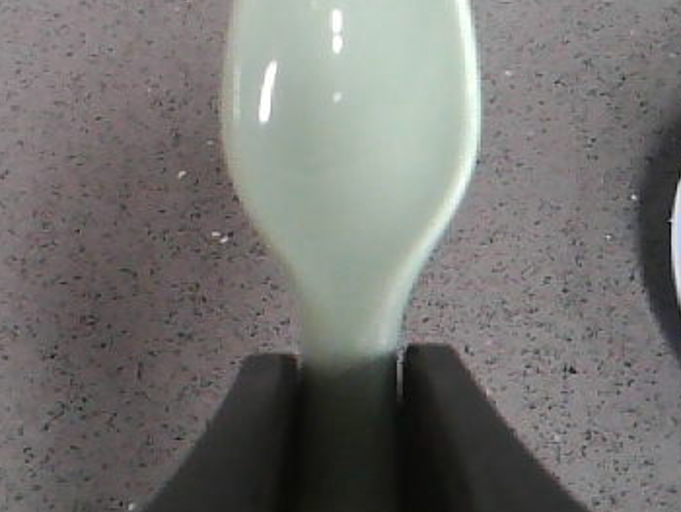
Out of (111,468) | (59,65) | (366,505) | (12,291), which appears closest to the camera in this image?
(366,505)

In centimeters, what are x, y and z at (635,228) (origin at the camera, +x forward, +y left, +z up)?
(42.6, -13.0, 1.2)

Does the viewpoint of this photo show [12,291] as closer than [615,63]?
Yes

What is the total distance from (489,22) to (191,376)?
22.2cm

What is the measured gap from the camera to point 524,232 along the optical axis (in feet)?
1.394

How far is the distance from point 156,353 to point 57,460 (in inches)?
2.16

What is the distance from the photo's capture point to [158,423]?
15.44 inches

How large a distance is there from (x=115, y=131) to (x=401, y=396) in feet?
1.170

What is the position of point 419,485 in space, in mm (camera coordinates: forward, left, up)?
(102, -8, -23)

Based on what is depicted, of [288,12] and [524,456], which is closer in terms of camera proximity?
[524,456]

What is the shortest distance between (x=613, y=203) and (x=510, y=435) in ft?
1.158

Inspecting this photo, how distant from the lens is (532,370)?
1.319ft

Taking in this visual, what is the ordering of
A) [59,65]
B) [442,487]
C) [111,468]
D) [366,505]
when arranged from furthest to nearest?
[59,65] → [111,468] → [366,505] → [442,487]

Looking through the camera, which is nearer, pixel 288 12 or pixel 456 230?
pixel 288 12

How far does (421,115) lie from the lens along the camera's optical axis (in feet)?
0.417

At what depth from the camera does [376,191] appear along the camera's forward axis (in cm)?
12.4

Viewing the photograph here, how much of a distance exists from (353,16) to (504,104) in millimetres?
333

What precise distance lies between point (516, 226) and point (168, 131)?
16.4 centimetres

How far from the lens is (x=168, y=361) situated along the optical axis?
1.318 feet

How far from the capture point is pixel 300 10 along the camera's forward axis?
0.128 metres

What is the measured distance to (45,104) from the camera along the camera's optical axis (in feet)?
1.468

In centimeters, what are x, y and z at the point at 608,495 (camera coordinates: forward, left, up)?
(38.5, -10.4, -9.2)

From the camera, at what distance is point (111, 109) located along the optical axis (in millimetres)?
447
